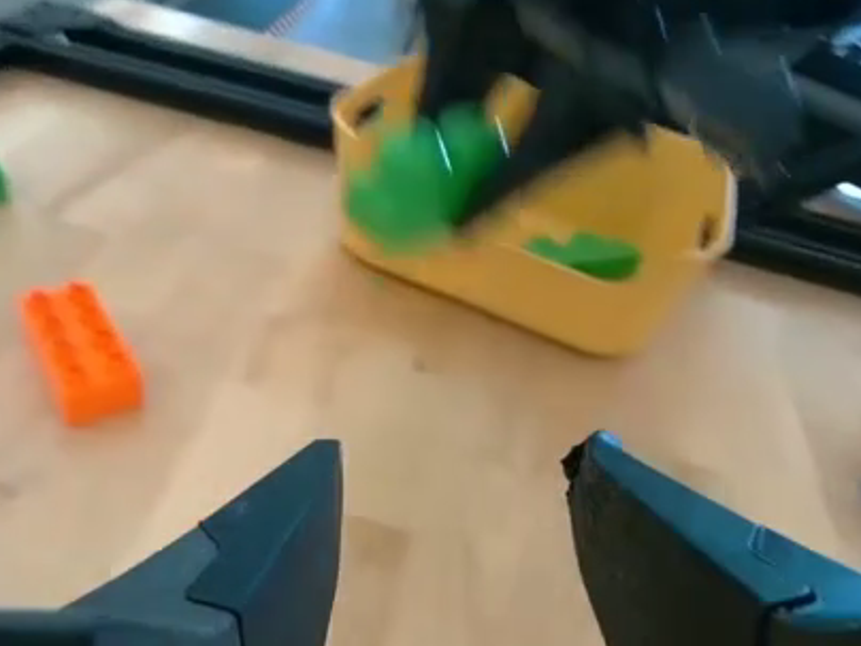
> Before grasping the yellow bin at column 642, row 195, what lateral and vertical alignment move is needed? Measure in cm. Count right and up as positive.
13.8, 0.9
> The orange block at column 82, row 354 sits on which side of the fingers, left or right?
left
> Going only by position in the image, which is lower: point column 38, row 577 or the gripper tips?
point column 38, row 577
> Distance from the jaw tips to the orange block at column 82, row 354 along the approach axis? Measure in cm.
16.9
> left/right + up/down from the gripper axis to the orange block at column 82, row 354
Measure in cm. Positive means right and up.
-13.7, -3.9
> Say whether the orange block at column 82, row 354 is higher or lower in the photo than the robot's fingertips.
higher
